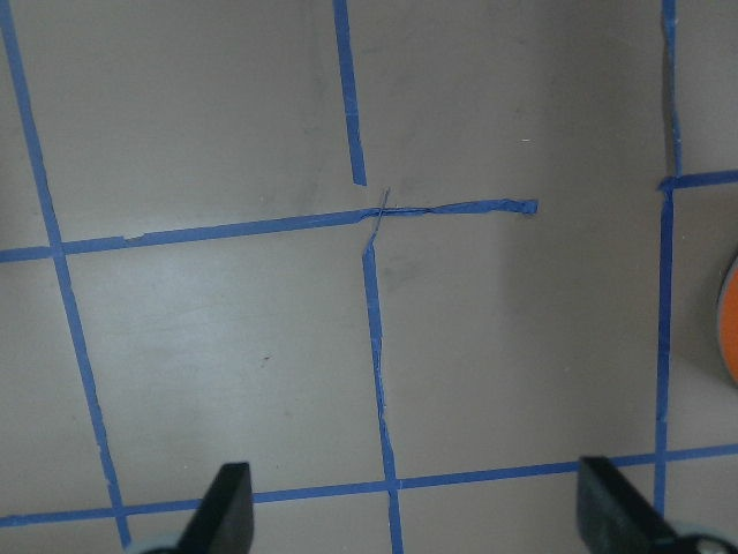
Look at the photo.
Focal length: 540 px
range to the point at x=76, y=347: 17.2 in
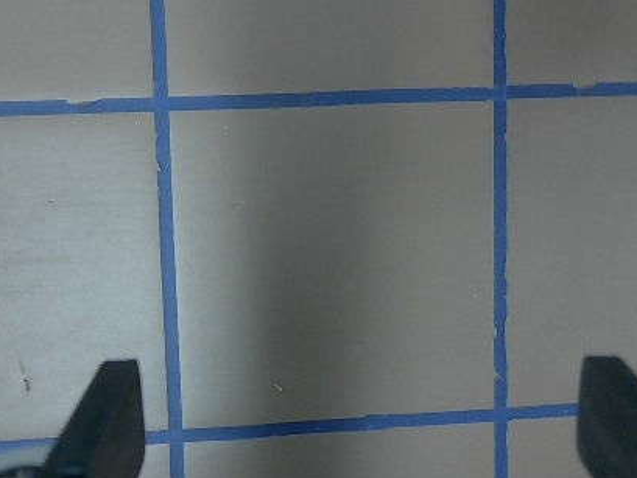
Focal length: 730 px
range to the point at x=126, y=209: 19.8 in
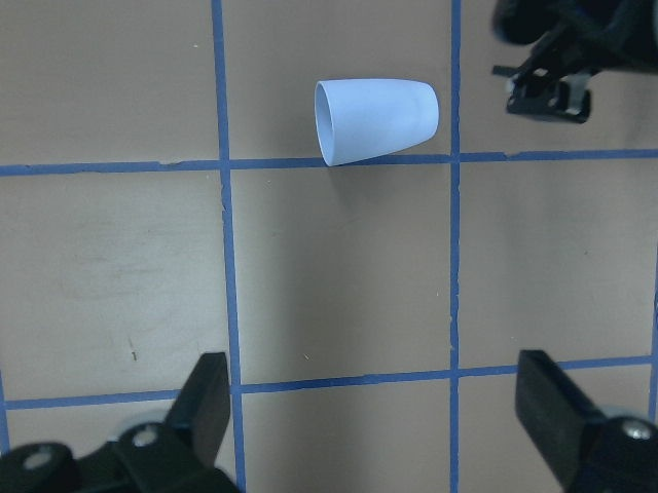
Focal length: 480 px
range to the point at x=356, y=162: 19.6 in
